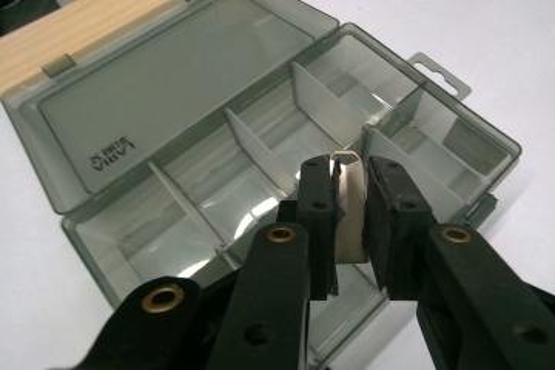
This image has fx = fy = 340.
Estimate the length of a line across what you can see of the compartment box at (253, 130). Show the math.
Actual span ~ 22.9 cm
Opposite edges: (41, 179), (440, 88)
Apparent span = sqrt((440 - 41)**2 + (179 - 88)**2) = 409 px
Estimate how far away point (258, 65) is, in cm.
24.1
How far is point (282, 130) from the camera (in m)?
0.223
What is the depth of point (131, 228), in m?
0.196
